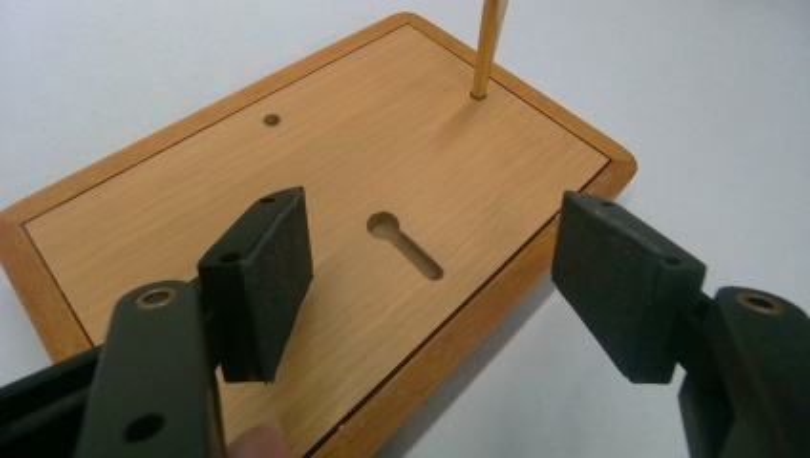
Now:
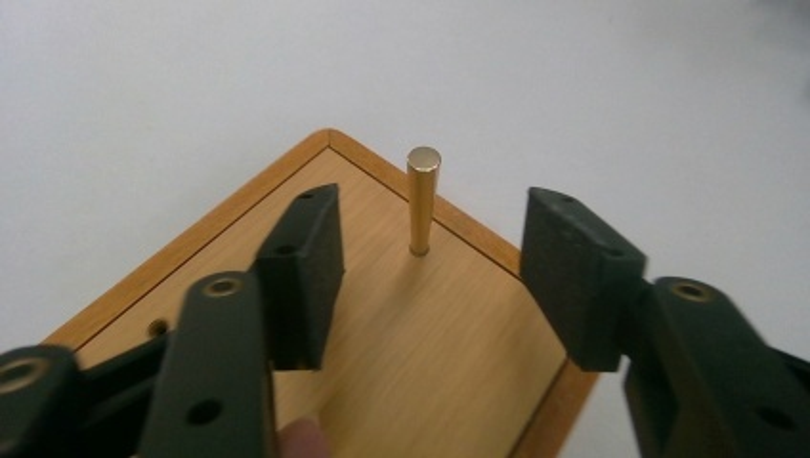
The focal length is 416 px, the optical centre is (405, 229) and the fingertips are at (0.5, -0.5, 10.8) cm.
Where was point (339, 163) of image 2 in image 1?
[414, 35]
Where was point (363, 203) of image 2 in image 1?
[434, 62]
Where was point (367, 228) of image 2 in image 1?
[433, 79]
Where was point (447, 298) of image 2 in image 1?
[497, 127]
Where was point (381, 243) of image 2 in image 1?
[446, 88]
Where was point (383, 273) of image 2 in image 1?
[447, 106]
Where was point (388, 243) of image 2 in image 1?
[453, 88]
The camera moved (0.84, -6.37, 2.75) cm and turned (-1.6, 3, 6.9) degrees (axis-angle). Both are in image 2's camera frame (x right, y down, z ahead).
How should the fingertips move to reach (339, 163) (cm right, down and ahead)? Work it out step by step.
Match in image 1: (414, 35)
Lens distortion: small
With the camera's turn undone = (414, 35) rotated by (1.6, -3, -6.9) degrees = (368, 22)
Shift in y = 22 - 163 = -141 px
Pixels from centre = 22 - 229 = -207 px
Depth = (focal length * move down - pixels from centre * move ahead) / shift = (416 * (-6.37) - (-207) * 2.75) / (-141) = (-2649.92 - (-569.25)) / (-141) = -2080.67 / (-141) = 14.8 cm
Right of the camera = (x - centre x) * depth / focal length = (339 - 405) * 14.8 / 416 = -2.3 cm
Down from the camera = (y - centre y) * depth / focal length = (163 - 229) * 14.8 / 416 = -2.3 cm
Offset = (right, down, depth) - fingertips = (-2.3, -2.3, 14.8) - (0.5, -0.5, 10.8) = (-2.8, -1.8, 4.0) cm
Is that point where the fingertips would close? no
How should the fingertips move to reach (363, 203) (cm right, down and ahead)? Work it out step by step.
Match in image 1: (434, 62)
Lens distortion: small
With the camera's turn undone = (434, 62) rotated by (1.6, -3, -6.9) degrees = (391, 48)
Shift in y = 48 - 203 = -155 px
Pixels from centre = 48 - 229 = -181 px
Depth = (focal length * move down - pixels from centre * move ahead) / shift = (416 * (-6.37) - (-181) * 2.75) / (-155) = (-2649.92 - (-497.75)) / (-155) = -2152.17 / (-155) = 13.9 cm
Right of the camera = (x - centre x) * depth / focal length = (363 - 405) * 13.9 / 416 = -1.4 cm
Down from the camera = (y - centre y) * depth / focal length = (203 - 229) * 13.9 / 416 = -0.9 cm
Offset = (right, down, depth) - fingertips = (-1.4, -0.9, 13.9) - (0.5, -0.5, 10.8) = (-1.9, -0.4, 3.1) cm
Is that point where the fingertips would close? no
